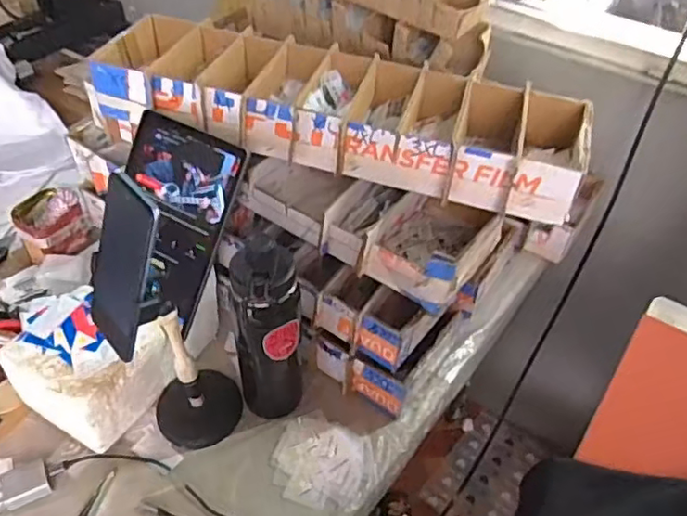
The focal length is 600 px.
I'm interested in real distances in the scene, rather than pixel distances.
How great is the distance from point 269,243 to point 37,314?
35.8 cm

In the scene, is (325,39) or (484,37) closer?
(484,37)

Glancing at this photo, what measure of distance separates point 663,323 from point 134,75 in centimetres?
76.0

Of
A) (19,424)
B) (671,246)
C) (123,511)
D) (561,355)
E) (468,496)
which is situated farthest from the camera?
(468,496)

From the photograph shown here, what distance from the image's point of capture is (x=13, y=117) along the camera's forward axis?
131.2 cm

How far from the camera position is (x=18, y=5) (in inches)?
69.78

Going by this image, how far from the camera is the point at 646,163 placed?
1040 mm

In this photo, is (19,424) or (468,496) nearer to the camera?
(19,424)

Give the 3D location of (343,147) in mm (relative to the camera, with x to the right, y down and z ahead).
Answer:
(1, -136, 738)

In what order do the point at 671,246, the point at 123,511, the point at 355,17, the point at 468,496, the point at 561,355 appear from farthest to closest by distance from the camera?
the point at 468,496 > the point at 561,355 > the point at 671,246 > the point at 355,17 > the point at 123,511

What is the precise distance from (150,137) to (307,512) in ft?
1.683

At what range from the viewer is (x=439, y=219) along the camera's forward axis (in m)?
0.822

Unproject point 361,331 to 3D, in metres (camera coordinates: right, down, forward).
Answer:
(0.023, 0.093, 0.744)

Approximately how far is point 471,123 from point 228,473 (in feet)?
1.872

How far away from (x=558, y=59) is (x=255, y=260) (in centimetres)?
70.6

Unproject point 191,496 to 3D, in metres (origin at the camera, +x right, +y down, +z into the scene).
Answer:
(-0.186, 0.292, 0.725)

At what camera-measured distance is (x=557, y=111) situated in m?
0.774

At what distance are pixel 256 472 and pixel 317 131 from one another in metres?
0.436

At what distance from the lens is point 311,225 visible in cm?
76.9

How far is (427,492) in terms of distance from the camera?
158.7cm

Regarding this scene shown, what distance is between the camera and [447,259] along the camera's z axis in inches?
26.65

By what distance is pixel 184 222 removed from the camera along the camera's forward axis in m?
0.751

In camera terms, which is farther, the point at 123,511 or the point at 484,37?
the point at 484,37
